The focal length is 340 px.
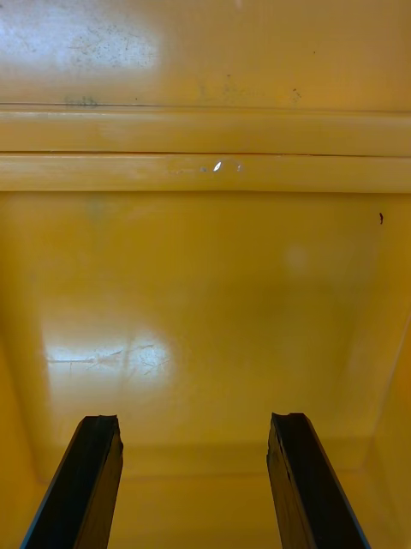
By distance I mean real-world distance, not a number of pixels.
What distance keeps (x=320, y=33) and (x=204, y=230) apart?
0.125m

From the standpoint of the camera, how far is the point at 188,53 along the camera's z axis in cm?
17.8

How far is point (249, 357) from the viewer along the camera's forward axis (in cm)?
25.9

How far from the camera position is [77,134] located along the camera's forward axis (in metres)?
0.132

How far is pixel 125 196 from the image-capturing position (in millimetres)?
206

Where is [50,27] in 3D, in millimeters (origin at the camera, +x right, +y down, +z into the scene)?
(-76, -123, 171)

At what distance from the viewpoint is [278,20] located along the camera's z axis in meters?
0.174

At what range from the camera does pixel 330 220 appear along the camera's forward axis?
0.718 feet

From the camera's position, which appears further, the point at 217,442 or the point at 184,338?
the point at 217,442

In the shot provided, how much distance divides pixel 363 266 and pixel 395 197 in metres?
0.049

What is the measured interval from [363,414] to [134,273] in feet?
0.765

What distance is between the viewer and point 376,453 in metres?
0.301

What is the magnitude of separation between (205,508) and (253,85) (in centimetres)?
33.2

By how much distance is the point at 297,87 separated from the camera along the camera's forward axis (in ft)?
0.614

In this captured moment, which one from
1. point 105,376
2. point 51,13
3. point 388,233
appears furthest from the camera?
point 105,376

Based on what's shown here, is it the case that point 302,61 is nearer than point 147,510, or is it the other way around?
point 302,61

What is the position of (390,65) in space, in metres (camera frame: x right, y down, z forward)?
(0.107, -0.111, 0.185)

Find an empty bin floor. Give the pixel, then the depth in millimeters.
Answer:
[206, 317], 243 millimeters
